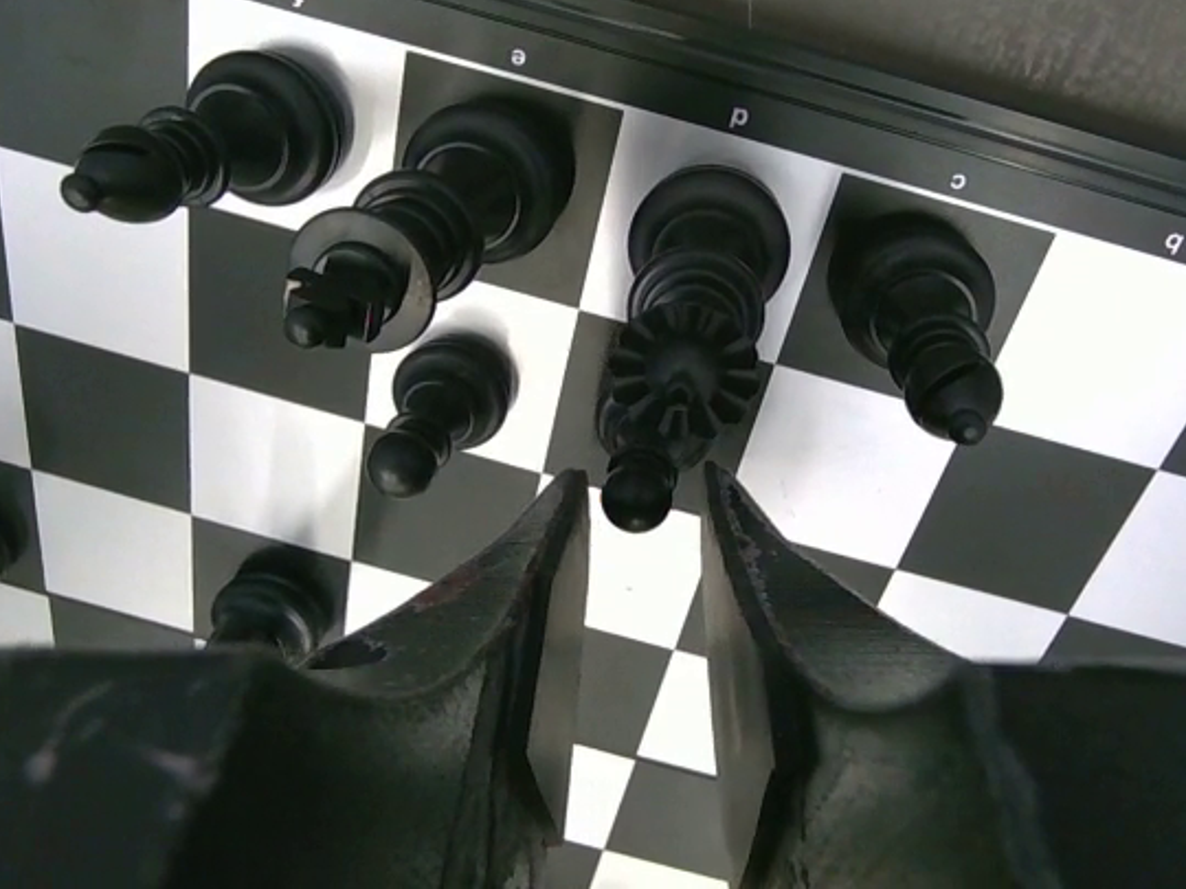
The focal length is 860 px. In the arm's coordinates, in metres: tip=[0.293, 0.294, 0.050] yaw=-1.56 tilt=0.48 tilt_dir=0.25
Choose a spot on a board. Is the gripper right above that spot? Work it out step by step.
Board: pixel (1064, 205)
Spot straight below the gripper: (655, 448)
Gap right in the image ≈ 0.065 m
Gap up in the image ≈ 0.048 m
Image right, in the arm's axes = (cos(yaw), sin(yaw)) = (cos(-1.56), sin(-1.56)) = (0.011, -1.000)
Image up, in the arm's axes = (-sin(yaw), cos(yaw)) = (1.000, 0.011)
Move = gap right × image right + gap up × image up = 0.065 × (0.011, -1.000) + 0.048 × (1.000, 0.011) = (0.049, -0.064) m
New position = tip + move = (0.293, 0.294) + (0.049, -0.064) = (0.342, 0.230) m
Distance to move = √(0.049² + (-0.064)²) = 0.081 m
Lined up (within 0.02 m)? 0.081 ≥ 0.02, so no
